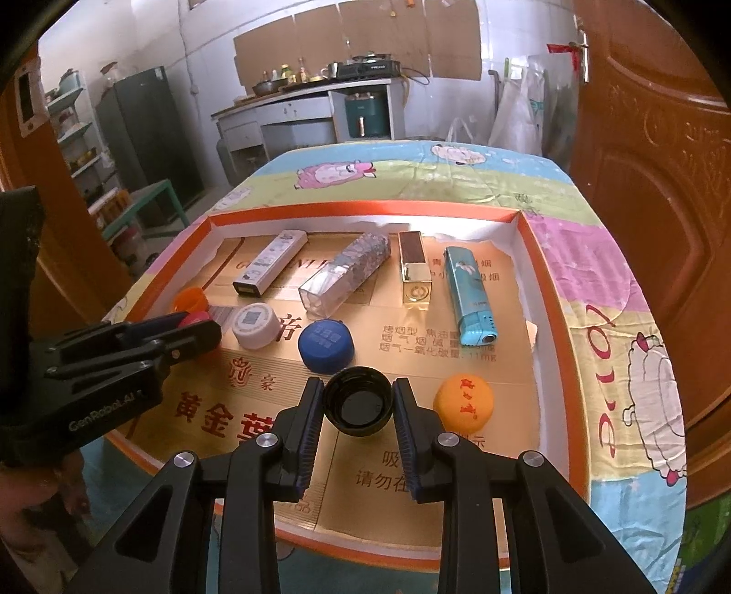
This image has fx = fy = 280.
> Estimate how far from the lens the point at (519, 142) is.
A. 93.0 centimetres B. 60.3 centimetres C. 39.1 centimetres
A.
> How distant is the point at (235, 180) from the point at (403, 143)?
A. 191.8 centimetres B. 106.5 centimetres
A.
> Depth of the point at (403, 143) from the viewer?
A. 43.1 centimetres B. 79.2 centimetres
A.
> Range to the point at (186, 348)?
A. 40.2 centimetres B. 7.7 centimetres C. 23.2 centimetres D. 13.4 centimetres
D.
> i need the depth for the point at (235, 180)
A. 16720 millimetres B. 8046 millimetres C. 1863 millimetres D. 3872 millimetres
C.
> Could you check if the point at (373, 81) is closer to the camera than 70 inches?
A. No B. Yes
B.
